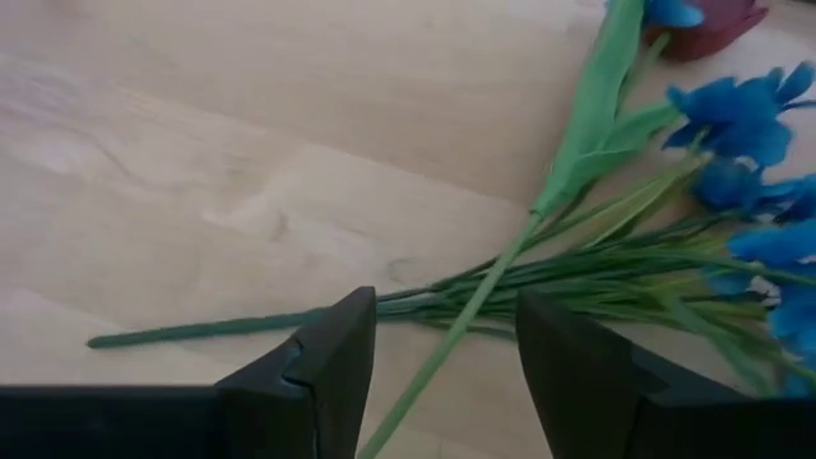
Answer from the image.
Would a line sliding down from the top of the photo reach the dark red tulip @ (723, 32) before the stem @ (384, 432)?
1) no
2) yes
2
If the robot turns its camera a little to the left, does the dark red tulip @ (723, 32) move toward the middle of the view?
1) yes
2) no
2
Would the test x > width / 2 evaluate to true for the dark red tulip @ (723, 32)?
1) no
2) yes
2
